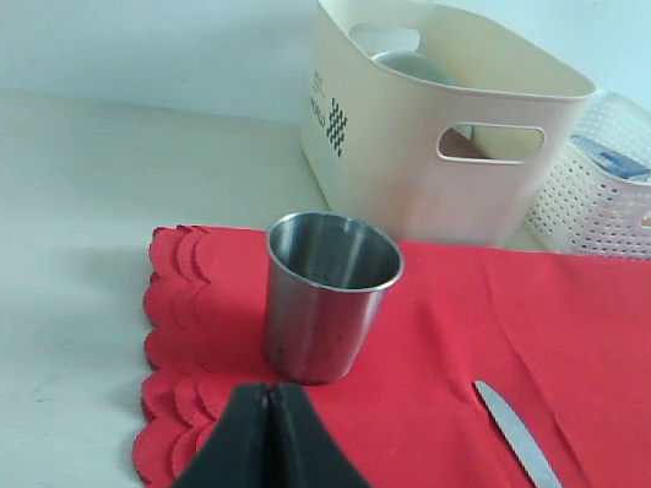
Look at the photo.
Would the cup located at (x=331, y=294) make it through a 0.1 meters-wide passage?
yes

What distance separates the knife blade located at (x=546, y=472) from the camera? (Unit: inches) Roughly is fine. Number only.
13

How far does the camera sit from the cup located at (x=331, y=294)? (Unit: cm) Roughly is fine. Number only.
30

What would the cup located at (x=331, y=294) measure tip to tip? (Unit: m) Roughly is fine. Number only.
0.10

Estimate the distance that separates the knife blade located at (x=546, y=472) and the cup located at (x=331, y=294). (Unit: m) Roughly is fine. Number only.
0.16

